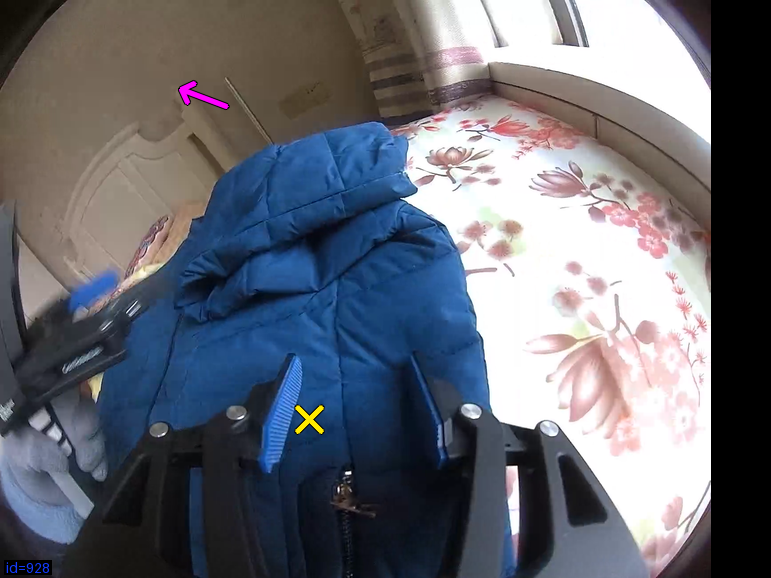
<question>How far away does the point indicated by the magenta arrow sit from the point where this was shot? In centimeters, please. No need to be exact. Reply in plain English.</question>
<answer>70 cm.</answer>
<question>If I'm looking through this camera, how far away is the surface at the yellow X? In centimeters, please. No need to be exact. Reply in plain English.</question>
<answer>Looks like 12 cm.</answer>
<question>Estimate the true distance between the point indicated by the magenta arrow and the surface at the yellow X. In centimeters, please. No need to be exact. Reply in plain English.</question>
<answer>My estimate is 124 cm.</answer>
